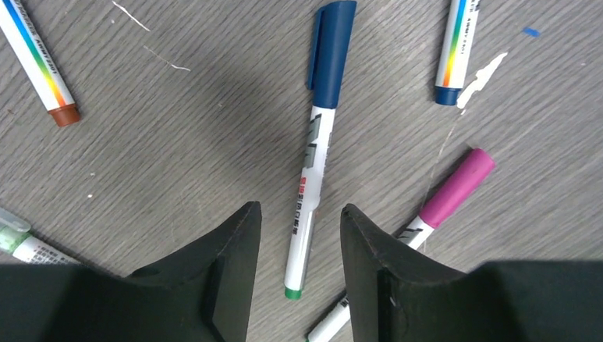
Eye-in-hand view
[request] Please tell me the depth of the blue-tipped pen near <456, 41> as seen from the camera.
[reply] I'd say 0.133 metres.
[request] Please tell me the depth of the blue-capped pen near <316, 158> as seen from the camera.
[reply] I'd say 0.148 metres.
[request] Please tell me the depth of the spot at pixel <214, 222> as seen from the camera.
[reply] I'd say 0.168 metres.
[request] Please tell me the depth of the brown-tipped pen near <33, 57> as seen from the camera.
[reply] I'd say 0.133 metres.
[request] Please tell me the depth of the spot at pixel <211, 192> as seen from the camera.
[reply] I'd say 0.163 metres.
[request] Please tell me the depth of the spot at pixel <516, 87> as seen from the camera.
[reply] I'd say 0.148 metres.
